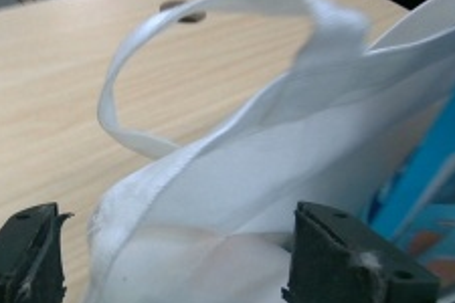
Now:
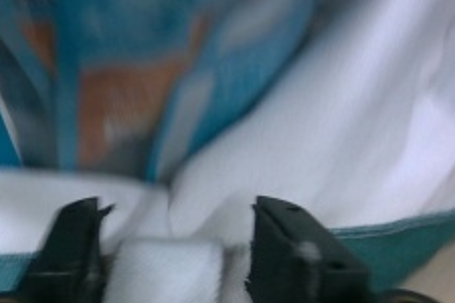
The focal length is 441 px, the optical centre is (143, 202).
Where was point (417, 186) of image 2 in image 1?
out of view
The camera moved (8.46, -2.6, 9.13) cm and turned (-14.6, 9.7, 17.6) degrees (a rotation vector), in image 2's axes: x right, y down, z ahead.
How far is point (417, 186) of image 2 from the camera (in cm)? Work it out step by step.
Same point in image 1: out of view, so can't triangulate
Depth ~ 17.8 cm
